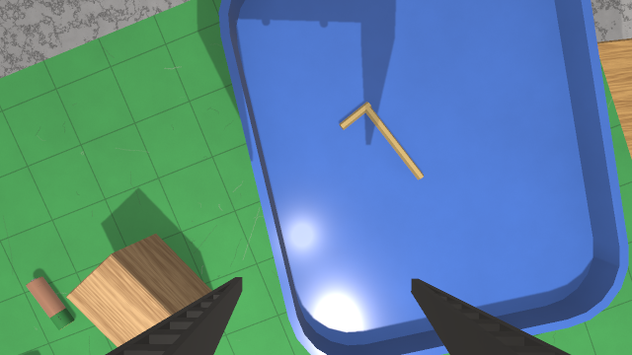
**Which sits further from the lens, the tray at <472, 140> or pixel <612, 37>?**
Pixel <612, 37>

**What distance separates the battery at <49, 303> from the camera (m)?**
0.21 metres

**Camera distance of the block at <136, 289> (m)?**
0.17 metres

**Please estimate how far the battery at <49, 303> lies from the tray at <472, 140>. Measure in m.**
0.35 metres

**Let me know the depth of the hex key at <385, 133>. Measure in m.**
0.20 metres

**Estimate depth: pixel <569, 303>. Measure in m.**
0.21 metres

